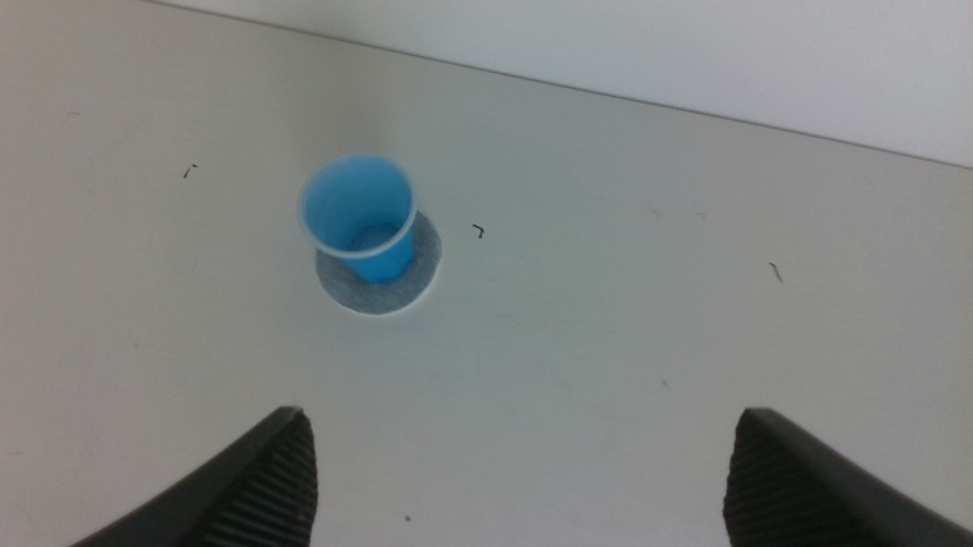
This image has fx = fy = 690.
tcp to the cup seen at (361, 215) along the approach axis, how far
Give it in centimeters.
Around 35.9 centimeters.

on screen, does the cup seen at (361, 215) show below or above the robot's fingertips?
Above.

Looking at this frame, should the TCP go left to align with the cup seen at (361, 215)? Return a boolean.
True

